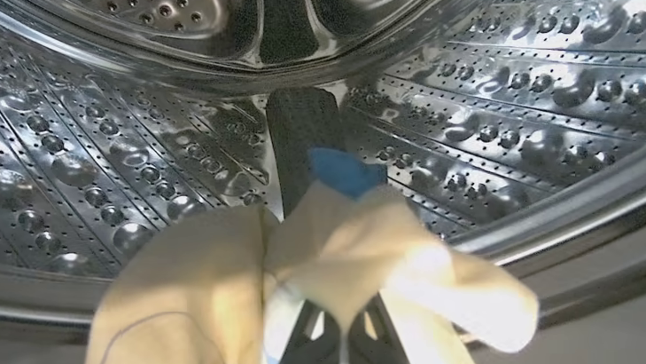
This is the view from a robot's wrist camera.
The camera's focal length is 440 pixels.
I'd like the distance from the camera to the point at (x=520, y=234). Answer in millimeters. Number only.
161
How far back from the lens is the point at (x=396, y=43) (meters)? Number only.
0.370
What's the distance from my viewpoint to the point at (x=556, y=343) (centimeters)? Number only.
13.6
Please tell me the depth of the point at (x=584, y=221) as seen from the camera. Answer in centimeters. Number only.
14.5
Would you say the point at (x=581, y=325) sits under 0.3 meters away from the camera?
Yes
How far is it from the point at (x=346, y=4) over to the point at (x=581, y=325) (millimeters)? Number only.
298
